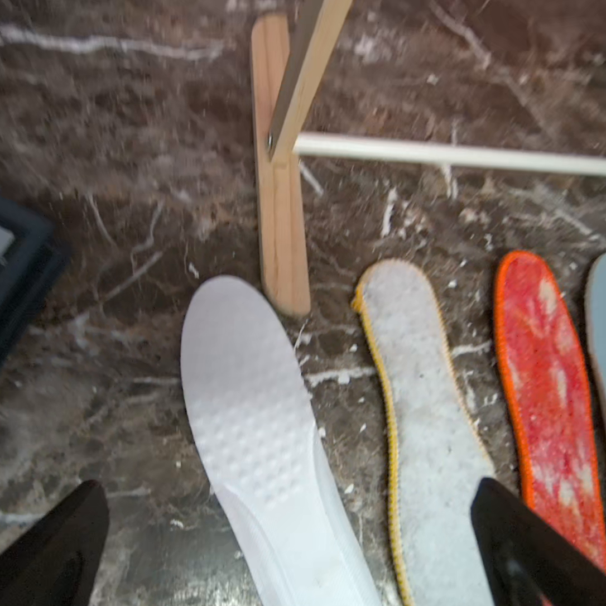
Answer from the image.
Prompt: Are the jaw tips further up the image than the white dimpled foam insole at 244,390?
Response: no

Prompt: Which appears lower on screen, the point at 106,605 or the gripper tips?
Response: the point at 106,605

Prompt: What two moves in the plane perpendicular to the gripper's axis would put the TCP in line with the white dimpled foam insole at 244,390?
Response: 2.5 cm left / 7.0 cm down

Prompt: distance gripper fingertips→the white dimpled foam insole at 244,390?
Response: roughly 13.8 cm

